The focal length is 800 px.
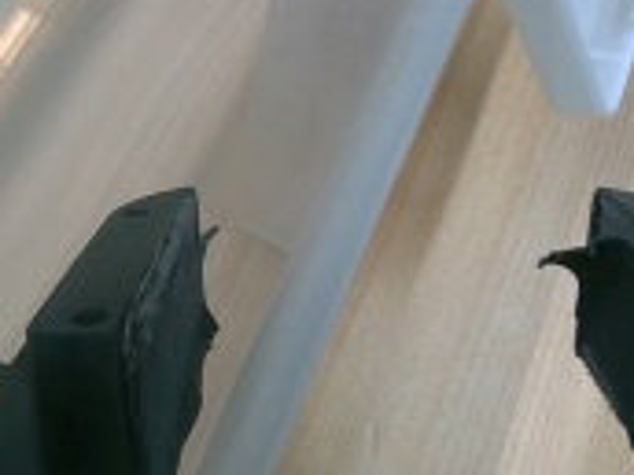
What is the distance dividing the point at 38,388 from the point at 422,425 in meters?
0.115

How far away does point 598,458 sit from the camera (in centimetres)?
17.9

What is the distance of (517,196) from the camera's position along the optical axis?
0.201 metres

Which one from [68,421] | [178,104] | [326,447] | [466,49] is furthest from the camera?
[466,49]

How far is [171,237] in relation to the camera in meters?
0.097

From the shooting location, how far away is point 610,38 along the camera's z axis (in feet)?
0.492

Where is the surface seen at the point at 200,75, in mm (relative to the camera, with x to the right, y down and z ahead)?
(-28, -39, 198)

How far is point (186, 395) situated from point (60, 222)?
95 mm

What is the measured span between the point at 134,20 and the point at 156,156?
3.7 cm

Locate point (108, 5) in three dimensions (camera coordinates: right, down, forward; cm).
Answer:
(-5.1, -5.7, 20.0)

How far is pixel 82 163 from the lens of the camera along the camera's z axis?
0.184 m

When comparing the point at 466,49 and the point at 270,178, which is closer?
the point at 270,178

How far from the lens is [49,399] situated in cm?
7.7

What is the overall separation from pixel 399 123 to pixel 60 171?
11.3 cm

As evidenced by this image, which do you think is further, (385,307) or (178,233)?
(385,307)

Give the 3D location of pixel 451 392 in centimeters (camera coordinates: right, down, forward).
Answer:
(3.1, 3.5, 18.0)

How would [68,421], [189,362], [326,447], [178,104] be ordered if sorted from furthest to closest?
[178,104] → [326,447] → [189,362] → [68,421]

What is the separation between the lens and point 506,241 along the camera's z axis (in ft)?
0.642

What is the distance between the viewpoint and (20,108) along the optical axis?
0.612ft

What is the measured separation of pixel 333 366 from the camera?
0.178 metres

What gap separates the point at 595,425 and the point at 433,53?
0.399 ft

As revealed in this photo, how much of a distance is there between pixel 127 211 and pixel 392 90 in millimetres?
38

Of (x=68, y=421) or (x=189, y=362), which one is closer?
(x=68, y=421)
